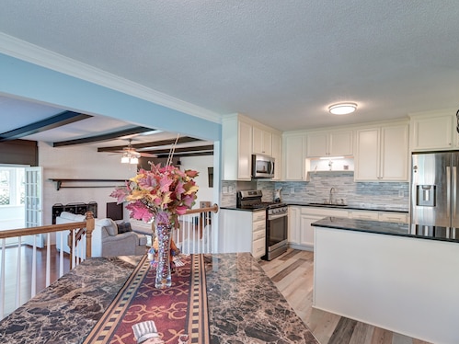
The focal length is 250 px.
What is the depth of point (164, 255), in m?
1.24
